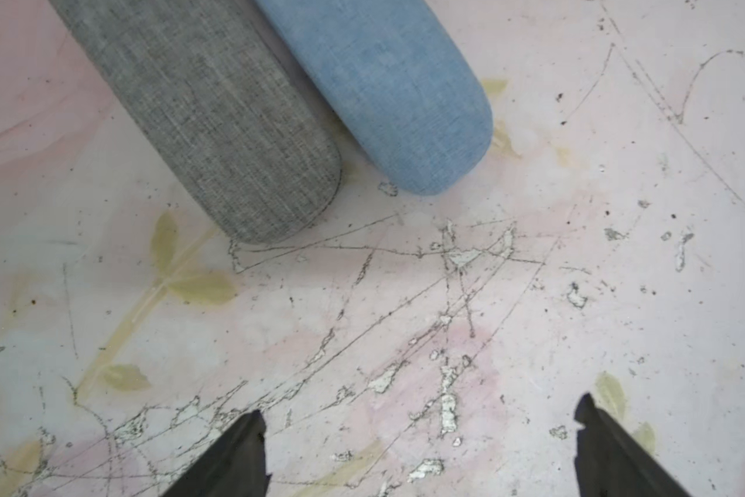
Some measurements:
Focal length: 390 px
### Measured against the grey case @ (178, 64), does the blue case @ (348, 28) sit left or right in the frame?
right

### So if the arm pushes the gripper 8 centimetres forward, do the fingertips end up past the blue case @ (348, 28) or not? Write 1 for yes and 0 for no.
0

